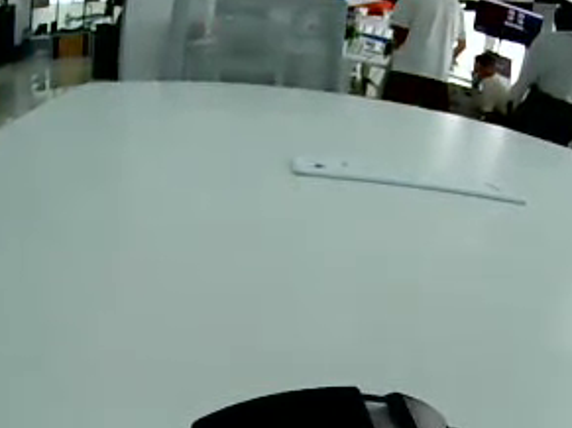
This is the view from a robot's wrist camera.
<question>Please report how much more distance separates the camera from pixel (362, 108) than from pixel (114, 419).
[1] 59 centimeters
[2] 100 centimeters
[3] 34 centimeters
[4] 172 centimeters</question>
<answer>1</answer>
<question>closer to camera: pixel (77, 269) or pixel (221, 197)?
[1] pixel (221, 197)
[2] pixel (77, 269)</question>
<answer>2</answer>
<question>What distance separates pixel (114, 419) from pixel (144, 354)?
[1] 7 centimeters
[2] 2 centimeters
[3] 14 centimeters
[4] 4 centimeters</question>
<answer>4</answer>
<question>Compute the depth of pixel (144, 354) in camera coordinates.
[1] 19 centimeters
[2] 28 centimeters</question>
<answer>1</answer>
